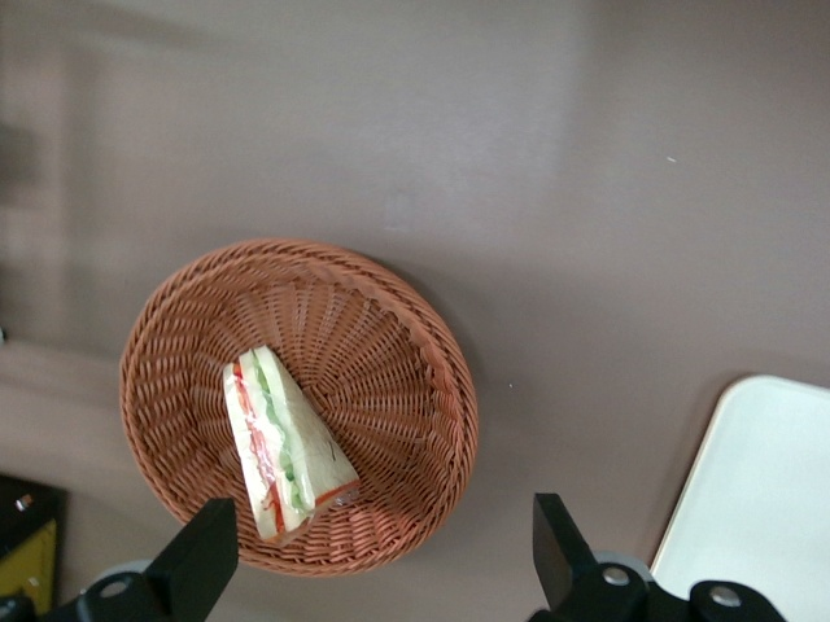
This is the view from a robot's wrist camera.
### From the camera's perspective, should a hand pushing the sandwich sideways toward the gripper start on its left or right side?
left

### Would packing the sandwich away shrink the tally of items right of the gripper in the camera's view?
no

